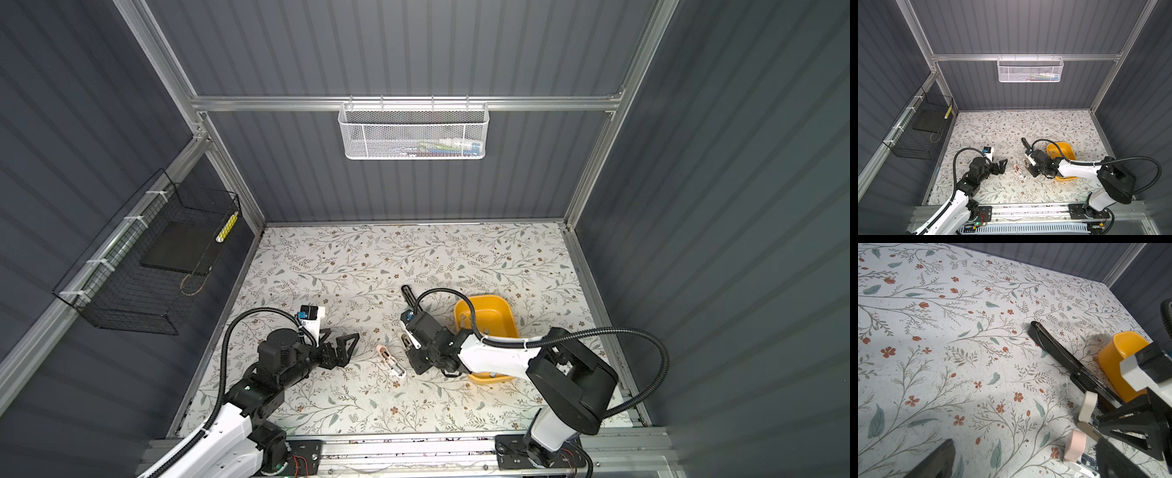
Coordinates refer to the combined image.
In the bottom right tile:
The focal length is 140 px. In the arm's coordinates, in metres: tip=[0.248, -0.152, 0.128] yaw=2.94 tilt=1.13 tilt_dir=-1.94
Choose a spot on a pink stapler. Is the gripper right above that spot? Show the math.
Pink stapler: pixel (1075, 447)
Going straight down, the gripper lands at: (992, 461)
Error right in the picture ≈ 0.083 m
Error up in the picture ≈ 0.011 m
Picture right, in the arm's axes = (cos(yaw), sin(yaw)) = (cos(2.94), sin(2.94)) = (-0.980, 0.200)
Picture up, in the arm's axes = (-sin(yaw), cos(yaw)) = (-0.200, -0.980)
Move = error right * picture right + error up * picture up = 0.083 * (-0.980, 0.200) + 0.011 * (-0.200, -0.980) = (-0.084, 0.006) m
New position = tip + move = (0.248, -0.152) + (-0.084, 0.006) = (0.164, -0.146) m
Distance to move = sqrt((-0.084)^2 + 0.006^2) = 0.084 m
Lined up (within 0.02 m)? 0.084 >= 0.02, so no
